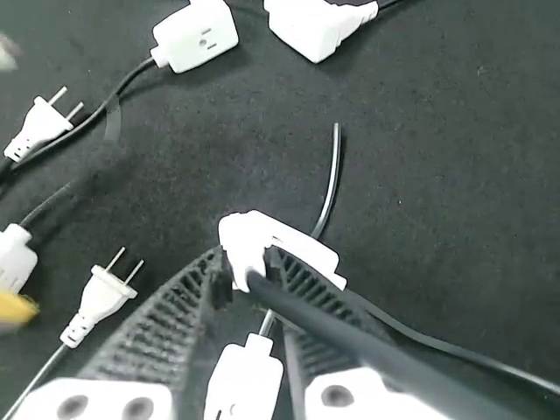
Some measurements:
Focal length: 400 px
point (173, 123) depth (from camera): 247 mm
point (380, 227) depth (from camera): 211 mm
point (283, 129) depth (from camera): 241 mm
